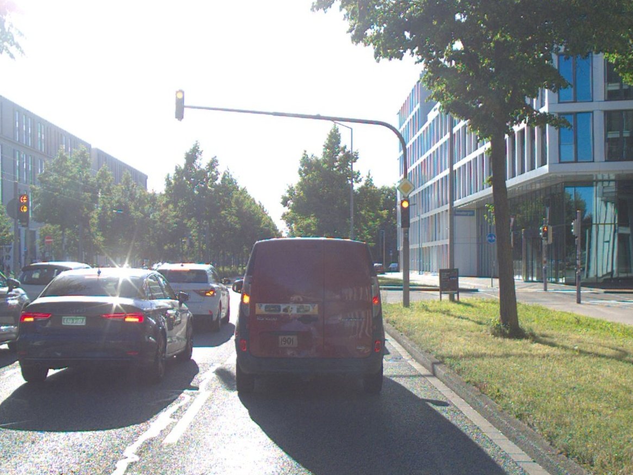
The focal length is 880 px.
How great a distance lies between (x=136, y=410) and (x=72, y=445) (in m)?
1.81

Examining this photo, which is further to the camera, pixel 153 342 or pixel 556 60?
pixel 556 60

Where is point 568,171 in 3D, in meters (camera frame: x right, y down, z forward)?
(15.06, -3.75, 52.45)

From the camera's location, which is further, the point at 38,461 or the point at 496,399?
the point at 496,399

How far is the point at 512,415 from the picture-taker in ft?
27.0

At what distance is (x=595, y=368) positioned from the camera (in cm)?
1139

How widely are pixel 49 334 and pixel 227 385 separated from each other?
2.22m

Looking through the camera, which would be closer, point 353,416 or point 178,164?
point 353,416

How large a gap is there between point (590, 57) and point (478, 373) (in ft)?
22.7

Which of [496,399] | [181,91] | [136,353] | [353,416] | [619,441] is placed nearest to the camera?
[619,441]

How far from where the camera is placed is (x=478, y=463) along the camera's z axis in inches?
269

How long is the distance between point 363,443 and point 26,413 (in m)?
3.74

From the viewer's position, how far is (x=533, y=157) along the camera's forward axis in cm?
5722

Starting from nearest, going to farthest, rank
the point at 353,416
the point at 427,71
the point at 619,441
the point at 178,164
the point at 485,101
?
the point at 619,441 < the point at 353,416 < the point at 485,101 < the point at 427,71 < the point at 178,164

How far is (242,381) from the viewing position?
10224 mm

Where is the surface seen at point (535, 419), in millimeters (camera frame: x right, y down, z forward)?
(1974, 1564, 7883)

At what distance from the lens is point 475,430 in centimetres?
806

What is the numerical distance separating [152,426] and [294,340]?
7.45ft

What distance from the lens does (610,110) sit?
5220 cm

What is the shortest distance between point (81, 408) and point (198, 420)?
5.22ft

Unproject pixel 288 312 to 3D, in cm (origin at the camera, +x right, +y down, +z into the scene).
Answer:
(-31, 80, 992)

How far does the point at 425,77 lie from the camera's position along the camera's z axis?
59.4 feet

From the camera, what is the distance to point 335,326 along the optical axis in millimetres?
9941
